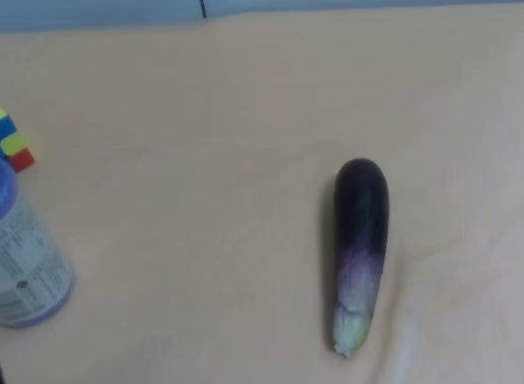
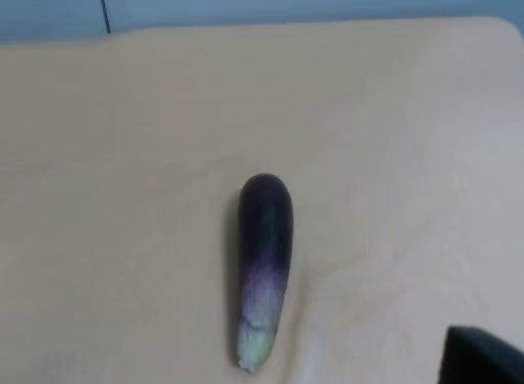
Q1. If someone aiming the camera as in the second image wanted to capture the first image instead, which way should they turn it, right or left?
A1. left

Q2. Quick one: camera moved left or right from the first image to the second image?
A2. right

